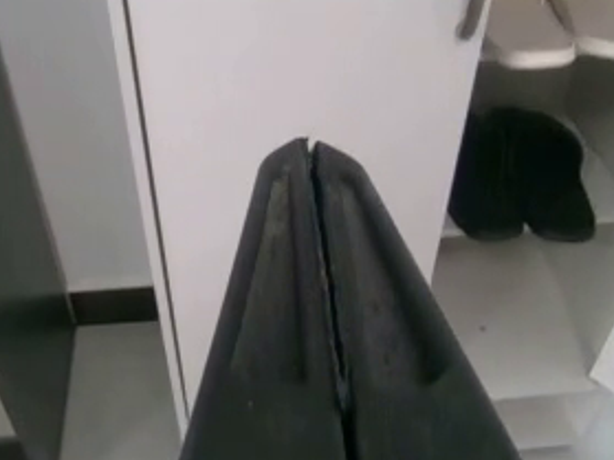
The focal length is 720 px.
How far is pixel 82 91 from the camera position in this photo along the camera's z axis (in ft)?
2.755

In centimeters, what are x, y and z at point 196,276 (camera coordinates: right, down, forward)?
(-10.5, 4.3, 67.9)

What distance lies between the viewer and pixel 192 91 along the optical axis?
539 mm

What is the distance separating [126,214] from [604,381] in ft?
2.107

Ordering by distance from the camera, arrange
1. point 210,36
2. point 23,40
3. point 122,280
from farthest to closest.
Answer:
1. point 122,280
2. point 23,40
3. point 210,36

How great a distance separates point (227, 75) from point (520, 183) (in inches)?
15.72

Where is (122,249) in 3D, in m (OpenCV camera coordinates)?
(-0.268, 0.028, 1.026)

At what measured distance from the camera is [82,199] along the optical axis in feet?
3.122

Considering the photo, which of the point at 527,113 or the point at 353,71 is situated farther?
the point at 527,113

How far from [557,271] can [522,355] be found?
14.1 cm

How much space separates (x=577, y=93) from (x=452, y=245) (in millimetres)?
260

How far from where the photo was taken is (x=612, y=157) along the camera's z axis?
850 mm

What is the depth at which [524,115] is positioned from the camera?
0.859 m

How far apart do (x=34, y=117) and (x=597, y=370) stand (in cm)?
74.8

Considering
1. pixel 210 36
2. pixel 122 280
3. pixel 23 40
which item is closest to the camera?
pixel 210 36

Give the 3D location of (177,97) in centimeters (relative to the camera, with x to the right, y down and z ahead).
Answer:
(-10.0, -10.1, 54.2)

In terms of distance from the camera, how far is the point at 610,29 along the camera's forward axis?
0.632 m

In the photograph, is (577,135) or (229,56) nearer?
(229,56)

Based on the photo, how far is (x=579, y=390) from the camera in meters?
0.907

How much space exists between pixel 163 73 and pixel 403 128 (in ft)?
0.656

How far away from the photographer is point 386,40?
53.6 centimetres

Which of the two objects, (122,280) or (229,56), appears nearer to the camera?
(229,56)

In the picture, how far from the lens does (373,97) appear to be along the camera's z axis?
0.570m
